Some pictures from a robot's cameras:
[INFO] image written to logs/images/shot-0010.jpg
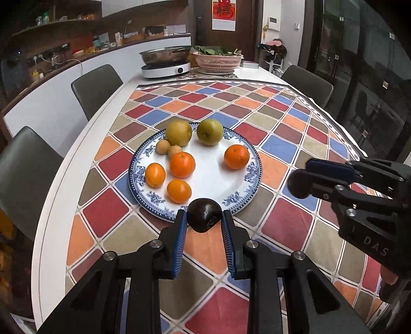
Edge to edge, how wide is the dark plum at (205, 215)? 1.1 inches
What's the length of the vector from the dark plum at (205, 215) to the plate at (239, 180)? 5.3 inches
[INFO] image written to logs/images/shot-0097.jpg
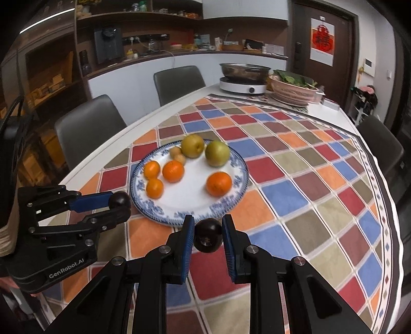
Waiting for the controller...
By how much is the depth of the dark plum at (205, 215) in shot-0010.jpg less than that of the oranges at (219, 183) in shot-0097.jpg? 4.8 inches
